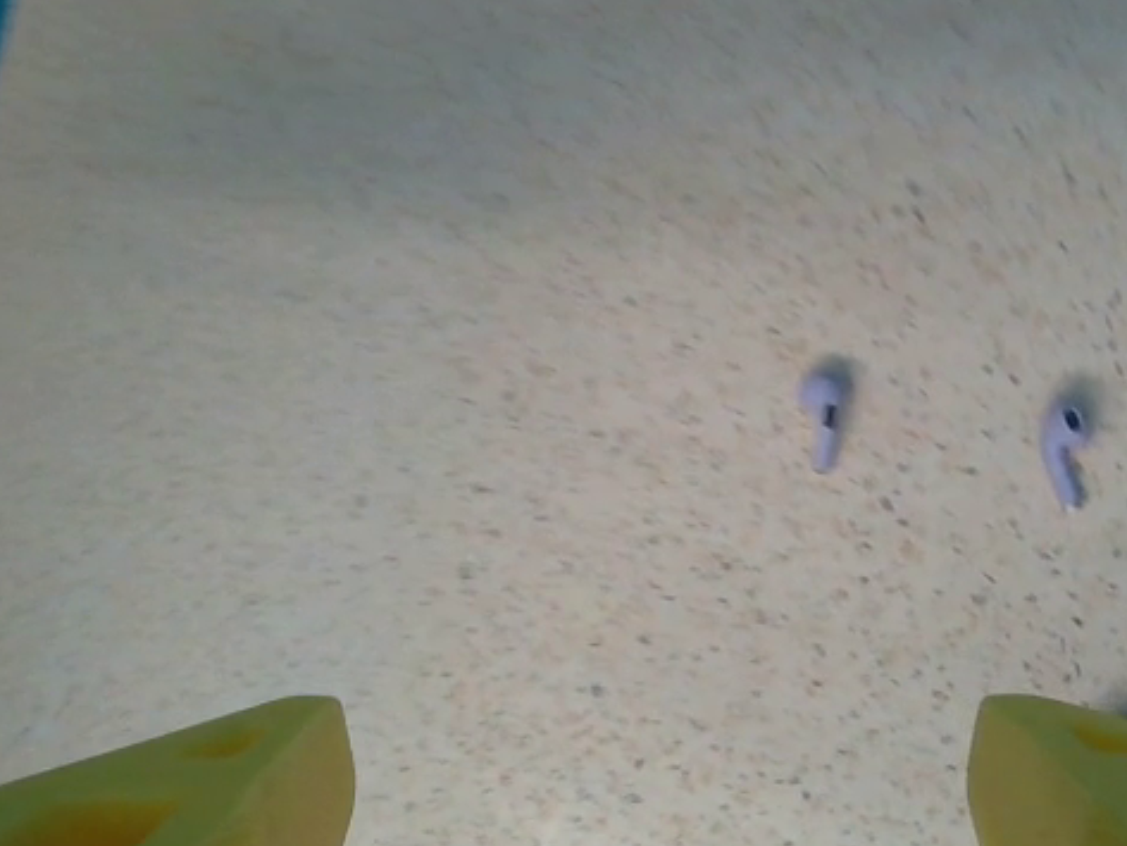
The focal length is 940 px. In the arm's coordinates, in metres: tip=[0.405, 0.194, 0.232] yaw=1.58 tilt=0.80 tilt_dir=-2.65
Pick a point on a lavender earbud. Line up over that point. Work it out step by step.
Lavender earbud: at (1066, 427)
Where the gripper would land: (965, 653)
Error right in the picture ~ 0.035 m
Error up in the picture ~ 0.064 m
Picture right, in the arm's axes = (cos(yaw), sin(yaw)) = (cos(1.58), sin(1.58)) = (-0.009, 1.000)
Picture up, in the arm's axes = (-sin(yaw), cos(yaw)) = (-1.000, -0.009)
Move = error right * picture right + error up * picture up = 0.035 * (-0.009, 1.000) + 0.064 * (-1.000, -0.009) = (-0.064, 0.034) m
Target = tip + move = (0.405, 0.194) + (-0.064, 0.034) = (0.341, 0.228) m
Distance to move = sqrt((-0.064)**2 + 0.034**2) = 0.072 m
Lined up before the move (within 0.02 m)? 0.072 >= 0.02, so no
